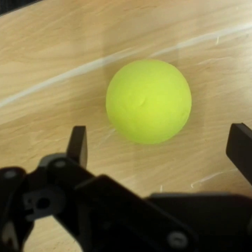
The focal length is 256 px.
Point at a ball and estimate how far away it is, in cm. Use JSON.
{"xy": [148, 102], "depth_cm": 16.3}
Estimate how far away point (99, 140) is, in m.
0.22
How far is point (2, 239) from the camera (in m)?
0.07
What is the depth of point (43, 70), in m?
0.20
